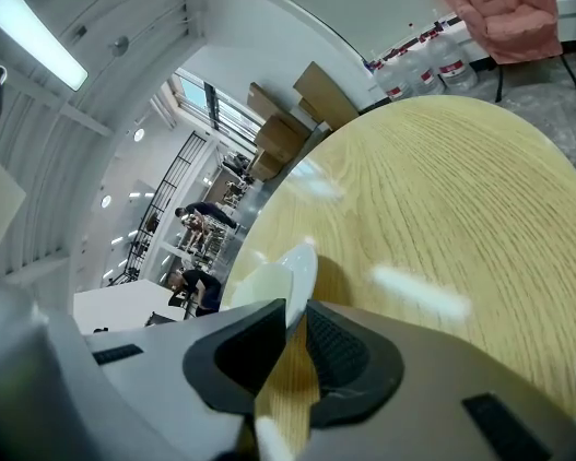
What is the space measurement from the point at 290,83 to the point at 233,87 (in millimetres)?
1388

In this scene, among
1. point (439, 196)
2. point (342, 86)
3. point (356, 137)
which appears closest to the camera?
point (439, 196)

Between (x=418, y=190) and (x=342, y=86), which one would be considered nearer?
(x=418, y=190)

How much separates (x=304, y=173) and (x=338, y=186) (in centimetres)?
16.3

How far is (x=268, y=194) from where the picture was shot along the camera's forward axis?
2.721 metres

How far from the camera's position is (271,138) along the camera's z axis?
93.16 inches

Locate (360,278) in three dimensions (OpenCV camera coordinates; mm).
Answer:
(60, 41, 130)

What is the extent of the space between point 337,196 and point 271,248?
0.510 ft

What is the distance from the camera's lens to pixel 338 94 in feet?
5.328

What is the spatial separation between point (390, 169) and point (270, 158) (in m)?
2.992

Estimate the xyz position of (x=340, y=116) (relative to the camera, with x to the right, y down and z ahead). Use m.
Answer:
(0.712, -1.569, 1.922)

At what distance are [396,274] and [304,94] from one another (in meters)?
2.671

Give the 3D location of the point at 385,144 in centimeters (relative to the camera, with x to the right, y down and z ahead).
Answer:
(12.6, -11.1, 18.0)

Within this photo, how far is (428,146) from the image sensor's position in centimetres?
12.1

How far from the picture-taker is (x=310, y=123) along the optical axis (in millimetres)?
2384

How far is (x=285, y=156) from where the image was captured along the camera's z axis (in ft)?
8.575

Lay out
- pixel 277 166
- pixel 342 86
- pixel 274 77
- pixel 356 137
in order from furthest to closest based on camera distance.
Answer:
pixel 277 166 → pixel 274 77 → pixel 342 86 → pixel 356 137

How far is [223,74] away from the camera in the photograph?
7.134 ft

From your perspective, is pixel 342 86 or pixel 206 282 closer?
pixel 342 86

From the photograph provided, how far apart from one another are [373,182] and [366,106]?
87.87 inches

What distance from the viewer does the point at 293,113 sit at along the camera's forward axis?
2270 mm

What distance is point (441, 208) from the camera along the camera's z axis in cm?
9.4

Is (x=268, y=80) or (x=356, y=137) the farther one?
(x=268, y=80)
